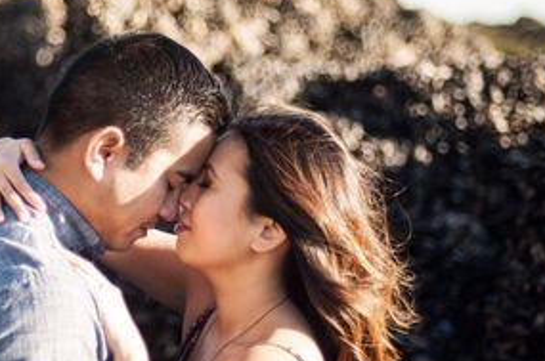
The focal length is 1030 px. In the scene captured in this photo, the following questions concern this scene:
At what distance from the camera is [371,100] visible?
542 centimetres

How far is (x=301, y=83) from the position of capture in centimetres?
558

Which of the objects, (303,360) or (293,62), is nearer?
(303,360)

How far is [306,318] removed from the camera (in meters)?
3.06

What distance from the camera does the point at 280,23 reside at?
288 inches

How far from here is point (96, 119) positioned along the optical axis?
2.77 metres

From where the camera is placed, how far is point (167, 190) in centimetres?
292

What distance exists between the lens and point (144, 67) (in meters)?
2.79

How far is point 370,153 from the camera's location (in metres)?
5.06

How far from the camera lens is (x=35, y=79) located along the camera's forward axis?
24.1 feet

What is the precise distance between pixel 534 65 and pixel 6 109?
15.5 ft

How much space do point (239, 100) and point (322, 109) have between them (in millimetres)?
441

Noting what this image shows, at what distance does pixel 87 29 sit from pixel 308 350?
389 cm

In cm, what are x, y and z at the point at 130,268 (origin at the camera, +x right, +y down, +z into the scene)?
(-51, 32, 370)

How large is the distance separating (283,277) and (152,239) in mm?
766

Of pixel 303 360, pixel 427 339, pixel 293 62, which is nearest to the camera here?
pixel 303 360

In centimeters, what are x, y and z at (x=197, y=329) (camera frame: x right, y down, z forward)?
(-24, 48, 328)

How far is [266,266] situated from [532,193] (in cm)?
201

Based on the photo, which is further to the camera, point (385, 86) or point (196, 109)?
point (385, 86)

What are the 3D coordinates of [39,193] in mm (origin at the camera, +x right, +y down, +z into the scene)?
(-643, 36, 2789)

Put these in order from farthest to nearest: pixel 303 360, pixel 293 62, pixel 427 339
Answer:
pixel 293 62, pixel 427 339, pixel 303 360

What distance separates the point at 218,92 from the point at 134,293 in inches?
89.5

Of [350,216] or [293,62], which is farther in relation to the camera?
[293,62]
